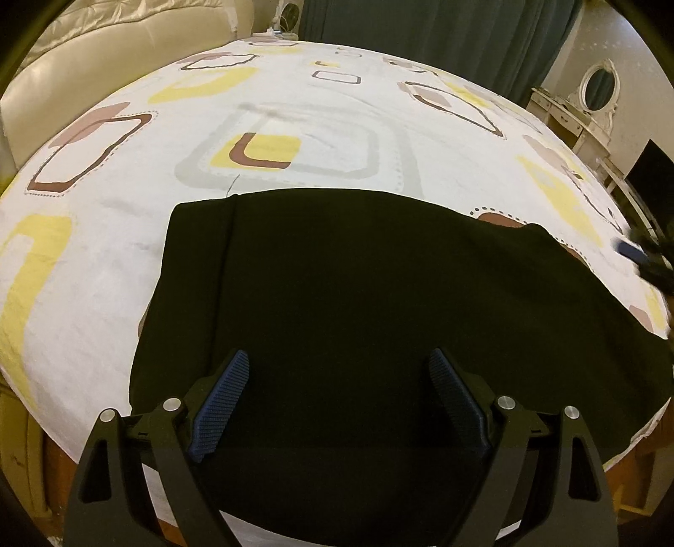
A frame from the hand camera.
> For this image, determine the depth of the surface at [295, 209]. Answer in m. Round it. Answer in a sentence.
From the viewpoint of this photo, the surface at [295, 209] is 0.15m away.
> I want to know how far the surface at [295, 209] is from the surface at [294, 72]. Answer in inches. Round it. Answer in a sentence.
The distance of the surface at [295, 209] from the surface at [294, 72] is about 21in.
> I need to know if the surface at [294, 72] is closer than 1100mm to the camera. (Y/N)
Y
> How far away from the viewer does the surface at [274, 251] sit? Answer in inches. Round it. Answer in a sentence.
The surface at [274, 251] sits 5in from the camera.
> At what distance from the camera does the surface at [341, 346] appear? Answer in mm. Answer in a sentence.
From the viewpoint of this photo, the surface at [341, 346] is 118mm away.
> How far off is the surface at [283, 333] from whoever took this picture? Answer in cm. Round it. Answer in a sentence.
The surface at [283, 333] has a depth from the camera of 12cm.
